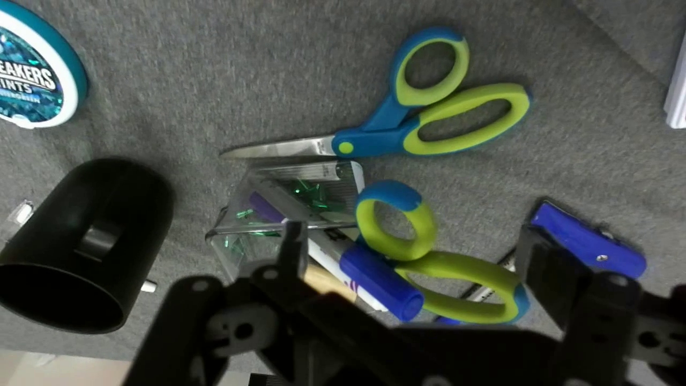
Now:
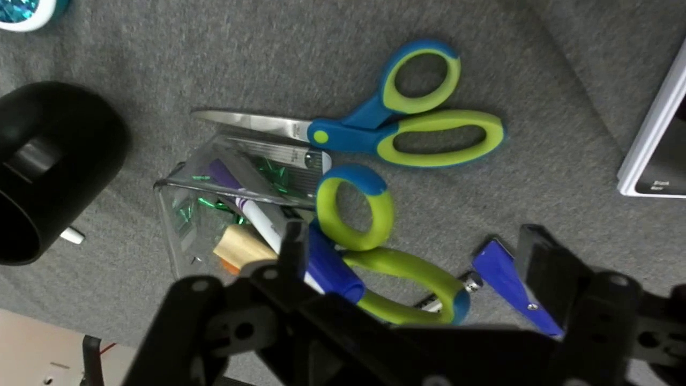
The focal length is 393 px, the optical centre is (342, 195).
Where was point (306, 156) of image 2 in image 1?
[337, 168]
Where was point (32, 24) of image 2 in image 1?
[63, 116]
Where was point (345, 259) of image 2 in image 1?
[397, 270]
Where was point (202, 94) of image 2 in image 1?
[225, 136]
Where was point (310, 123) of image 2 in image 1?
[332, 137]
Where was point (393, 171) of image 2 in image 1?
[425, 161]
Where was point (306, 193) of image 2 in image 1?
[345, 201]
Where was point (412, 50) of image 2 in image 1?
[415, 44]
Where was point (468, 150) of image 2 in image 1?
[496, 123]
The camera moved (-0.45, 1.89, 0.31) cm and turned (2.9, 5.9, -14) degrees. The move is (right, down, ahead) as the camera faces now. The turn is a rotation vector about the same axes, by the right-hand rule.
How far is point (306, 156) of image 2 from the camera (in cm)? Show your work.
Same point in image 1: (337, 168)
Lens distortion: small
Corrected for the turn = (337, 168) rotated by (-2.9, -5.9, 14) degrees = (301, 182)
Parallax in y = 182 - 156 = 26 px
Pixels from centre = 182 - 195 = -13 px
Depth = (focal length * move down - pixels from centre * move ahead) / parallax = (393 * 1.89 - (-13) * 0.31) / 26 = (742.77 - (-4.03)) / 26 = 746.8 / 26 = 28.7 cm
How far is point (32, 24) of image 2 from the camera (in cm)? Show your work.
Same point in image 1: (63, 116)
Lens distortion: small
Corrected for the turn = (63, 116) rotated by (-2.9, -5.9, 14) degrees = (30, 57)
Parallax in y = 57 - 24 = 33 px
Pixels from centre = 57 - 195 = -138 px
Depth = (focal length * move down - pixels from centre * move ahead) / parallax = (393 * 1.89 - (-138) * 0.31) / 33 = (742.77 - (-42.78)) / 33 = 785.55 / 33 = 23.8 cm
